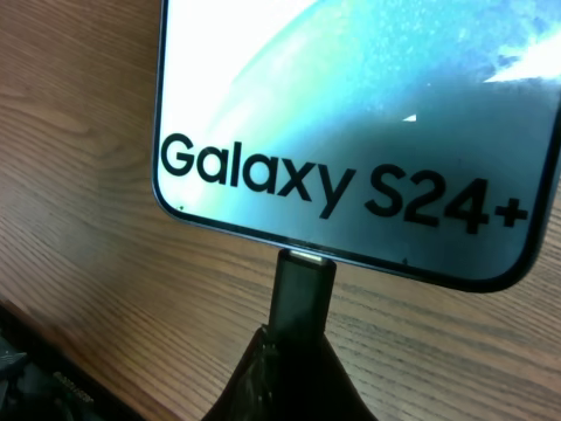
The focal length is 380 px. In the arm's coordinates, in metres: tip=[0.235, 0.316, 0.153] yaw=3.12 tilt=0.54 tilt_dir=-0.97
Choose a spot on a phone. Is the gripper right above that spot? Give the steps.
Phone: pixel (365, 118)
Spot straight below the gripper: (383, 264)
Offset right in the image ≈ 0.020 m, ignoring height (the point only appears left of the landing spot because of the viewpoint)
Offset up in the image ≈ 0.051 m
Image right, in the arm's axes = (cos(yaw), sin(yaw)) = (cos(3.12), sin(3.12)) = (-1.000, 0.022)
Image up, in the arm's axes = (-sin(yaw), cos(yaw)) = (-0.022, -1.000)
Move = offset right × image right + offset up × image up = 0.020 × (-1.000, 0.022) + 0.051 × (-0.022, -1.000) = (-0.021, -0.051) m
Target = tip + move = (0.235, 0.316) + (-0.021, -0.051) = (0.214, 0.265) m
Distance to move = √((-0.021)² + (-0.051)²) = 0.055 m
Lined up (within 0.02 m)? 0.055 ≥ 0.02, so no
